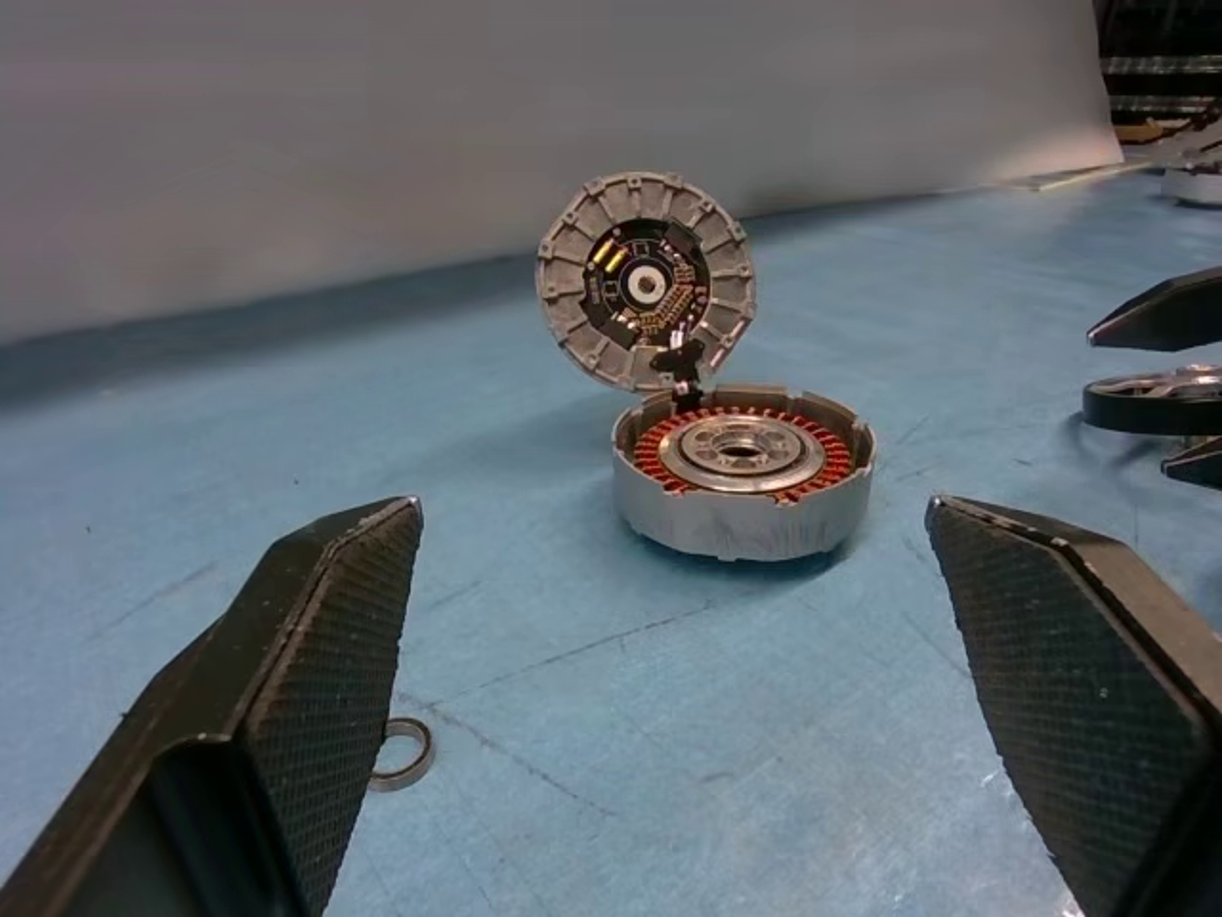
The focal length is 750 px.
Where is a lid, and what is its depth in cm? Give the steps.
Position in the image: (646, 272)
Edge pixels: (562, 217), (730, 349)
Apparent size = √((730 − 562)² + (349 − 217)²) = 214 px
Real size ≈ 8.5 cm
Depth = focal length × real size ÷ apparent size = 750 × 8.5 ÷ 214 = 29.8 cm
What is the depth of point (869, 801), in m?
0.172
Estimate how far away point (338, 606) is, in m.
0.076
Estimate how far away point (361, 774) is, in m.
0.082
